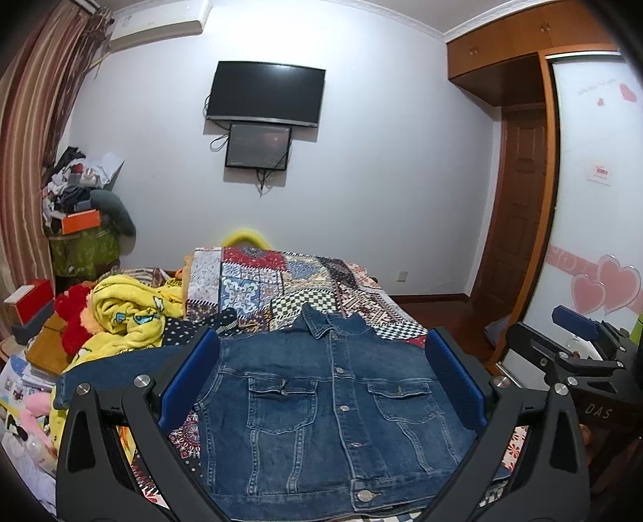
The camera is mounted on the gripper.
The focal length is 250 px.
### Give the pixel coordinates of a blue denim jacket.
x=333, y=417

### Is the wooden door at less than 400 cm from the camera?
yes

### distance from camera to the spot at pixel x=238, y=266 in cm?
81.5 cm

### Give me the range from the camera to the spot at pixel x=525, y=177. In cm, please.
143.9 cm

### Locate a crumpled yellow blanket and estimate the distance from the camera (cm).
x=128, y=317, 46.1 cm

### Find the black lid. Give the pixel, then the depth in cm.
no black lid in this image

